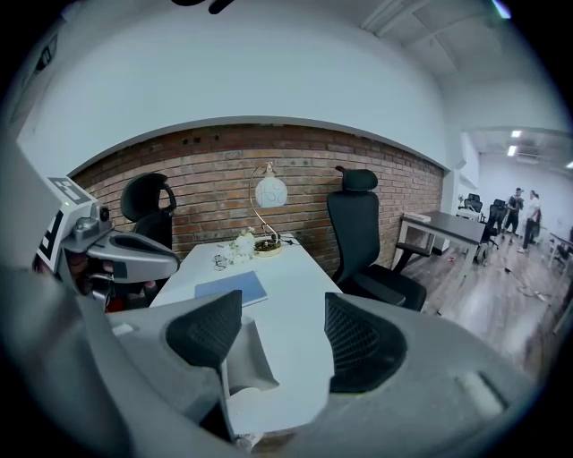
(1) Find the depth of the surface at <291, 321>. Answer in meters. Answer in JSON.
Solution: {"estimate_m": 0.288}
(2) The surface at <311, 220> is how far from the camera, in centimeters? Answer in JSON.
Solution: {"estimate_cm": 92.3}
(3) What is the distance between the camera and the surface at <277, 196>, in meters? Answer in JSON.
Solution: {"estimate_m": 0.511}
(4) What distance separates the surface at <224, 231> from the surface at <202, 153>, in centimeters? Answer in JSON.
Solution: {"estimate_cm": 48.8}
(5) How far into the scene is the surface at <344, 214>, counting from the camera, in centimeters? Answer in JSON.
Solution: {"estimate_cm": 72.9}
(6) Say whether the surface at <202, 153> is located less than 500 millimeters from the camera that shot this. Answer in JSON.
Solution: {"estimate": false}
